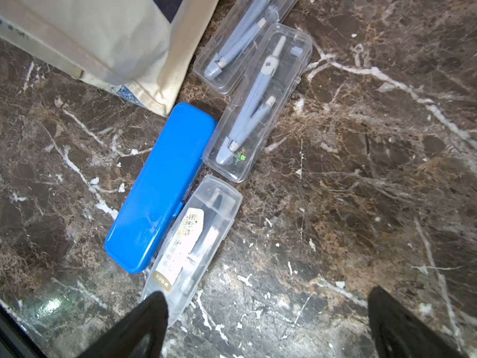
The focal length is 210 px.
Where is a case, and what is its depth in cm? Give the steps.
Pixel: (270, 81)
Edge pixels: (219, 172), (297, 30)
Size in pixels = sqrt((297 - 219)**2 + (172 - 30)**2) = 162 px
True size ~ 14.3 cm
Distance from the camera = focal length * true size / size in pixels = 210 * 14.3 / 162 = 18.5 cm
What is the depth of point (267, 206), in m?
0.19
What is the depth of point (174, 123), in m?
0.20
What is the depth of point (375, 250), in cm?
16.6
